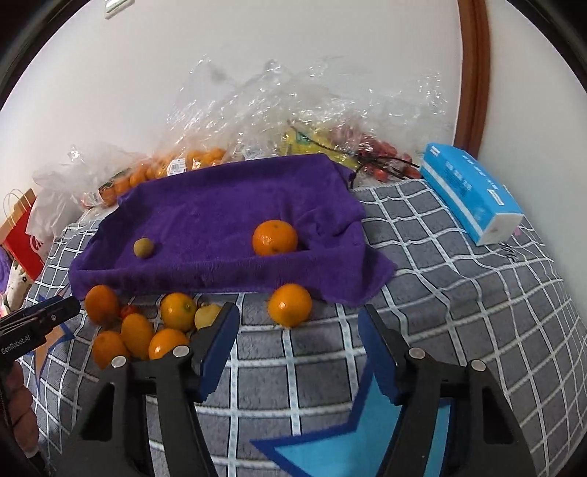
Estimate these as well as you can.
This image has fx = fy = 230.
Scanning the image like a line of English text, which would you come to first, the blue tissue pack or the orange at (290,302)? the orange
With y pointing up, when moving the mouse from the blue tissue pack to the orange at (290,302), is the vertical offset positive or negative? negative
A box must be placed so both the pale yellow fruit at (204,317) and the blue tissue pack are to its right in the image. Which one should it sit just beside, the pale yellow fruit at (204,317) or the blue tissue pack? the pale yellow fruit
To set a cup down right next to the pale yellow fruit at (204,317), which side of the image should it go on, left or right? left
